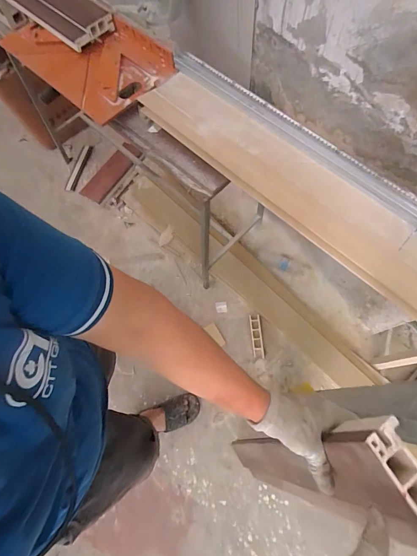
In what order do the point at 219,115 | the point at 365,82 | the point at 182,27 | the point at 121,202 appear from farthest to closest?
the point at 121,202 > the point at 182,27 > the point at 219,115 > the point at 365,82

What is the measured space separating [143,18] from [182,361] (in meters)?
1.02

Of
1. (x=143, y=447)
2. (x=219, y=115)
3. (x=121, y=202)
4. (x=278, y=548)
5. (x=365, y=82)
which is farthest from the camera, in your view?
(x=121, y=202)

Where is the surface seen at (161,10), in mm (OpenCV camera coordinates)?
(-130, -749, 894)

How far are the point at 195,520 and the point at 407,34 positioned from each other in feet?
4.85

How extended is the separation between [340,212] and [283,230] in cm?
72.1

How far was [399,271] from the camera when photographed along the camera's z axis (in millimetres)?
611

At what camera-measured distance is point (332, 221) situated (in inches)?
25.69

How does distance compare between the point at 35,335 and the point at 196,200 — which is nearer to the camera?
the point at 35,335

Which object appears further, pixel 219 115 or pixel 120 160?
pixel 120 160

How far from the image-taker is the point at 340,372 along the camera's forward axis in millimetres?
1265

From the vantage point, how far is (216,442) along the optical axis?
1233mm

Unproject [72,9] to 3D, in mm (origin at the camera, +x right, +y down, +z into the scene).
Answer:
(-387, -770, 927)

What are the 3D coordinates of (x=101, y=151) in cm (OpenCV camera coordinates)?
(-59.7, -71.9, 185.0)

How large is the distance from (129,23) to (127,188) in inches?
31.25

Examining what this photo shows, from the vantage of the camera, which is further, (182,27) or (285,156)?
(182,27)

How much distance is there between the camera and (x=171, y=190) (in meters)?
1.48

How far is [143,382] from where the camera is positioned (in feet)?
4.44

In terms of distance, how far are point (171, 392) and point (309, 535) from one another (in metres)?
0.67

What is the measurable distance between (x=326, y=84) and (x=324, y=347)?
958 millimetres

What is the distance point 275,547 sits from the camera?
1132mm

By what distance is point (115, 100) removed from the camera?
82.0 cm

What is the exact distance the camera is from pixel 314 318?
135.4 cm
